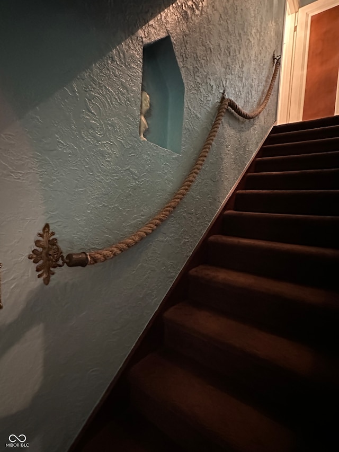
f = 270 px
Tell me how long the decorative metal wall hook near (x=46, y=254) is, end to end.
17.5 cm

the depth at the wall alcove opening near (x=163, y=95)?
119.8 cm

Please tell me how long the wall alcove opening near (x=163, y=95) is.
47.4 cm

